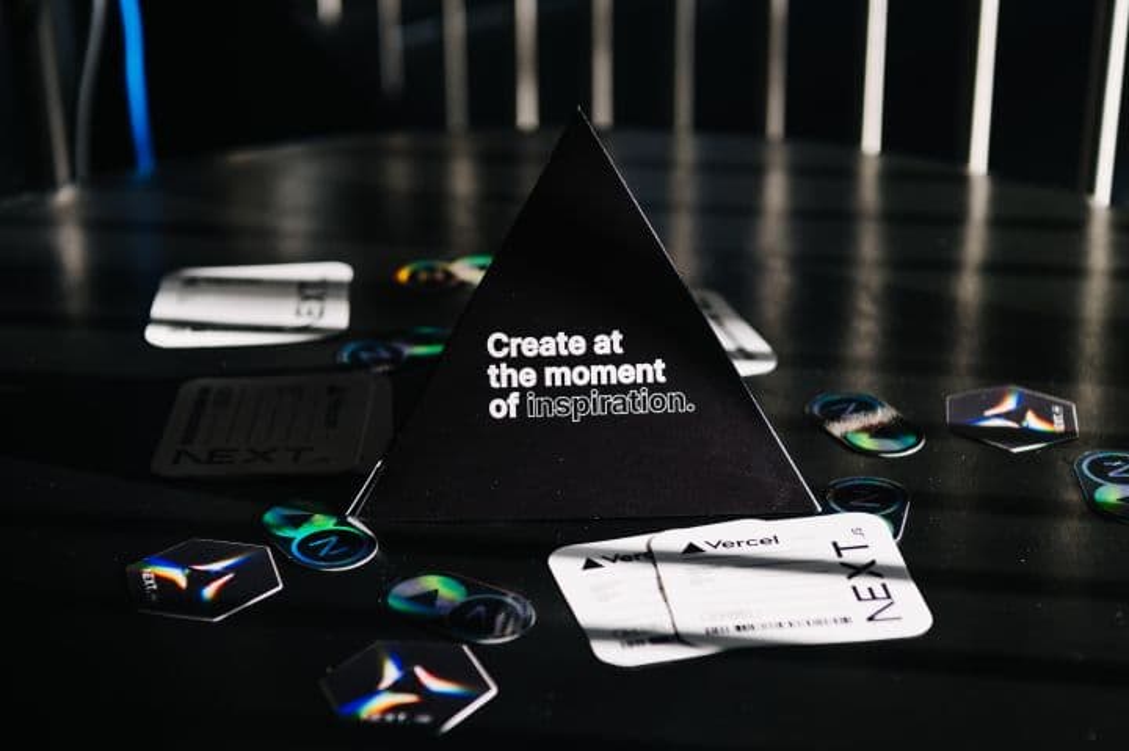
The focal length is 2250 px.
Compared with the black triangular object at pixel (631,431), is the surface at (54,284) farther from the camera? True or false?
True.
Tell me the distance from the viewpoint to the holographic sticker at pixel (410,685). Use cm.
62.9 cm.
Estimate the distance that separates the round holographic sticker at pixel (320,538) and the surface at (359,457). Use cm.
5.9 cm.
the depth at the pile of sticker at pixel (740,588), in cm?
67.6 cm.
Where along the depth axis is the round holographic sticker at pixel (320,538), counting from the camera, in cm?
70.4 cm.
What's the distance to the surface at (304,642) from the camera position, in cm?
64.8 cm.
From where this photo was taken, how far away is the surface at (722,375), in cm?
72.9 cm.
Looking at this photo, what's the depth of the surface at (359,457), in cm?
75.7 cm.
